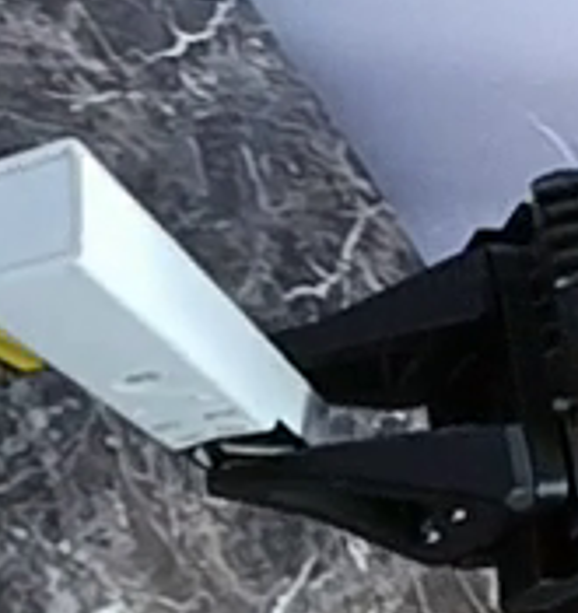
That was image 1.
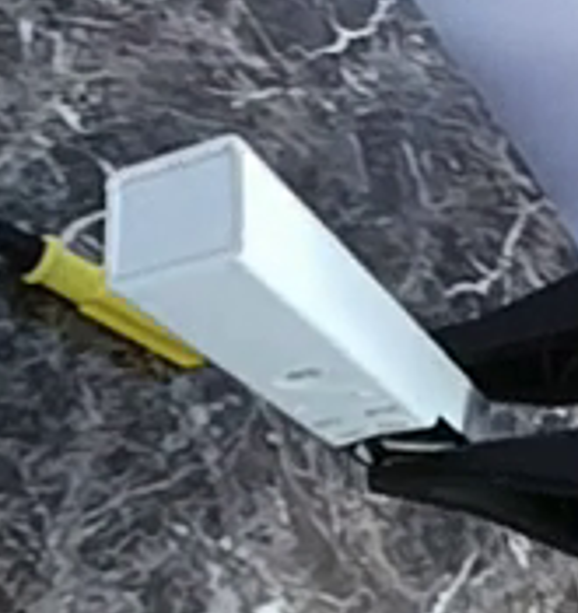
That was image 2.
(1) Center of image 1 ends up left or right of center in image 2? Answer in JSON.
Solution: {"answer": "right"}
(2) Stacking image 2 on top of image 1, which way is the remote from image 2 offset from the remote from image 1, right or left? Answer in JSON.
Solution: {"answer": "right"}
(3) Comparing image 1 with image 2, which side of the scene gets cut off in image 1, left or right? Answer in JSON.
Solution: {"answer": "left"}
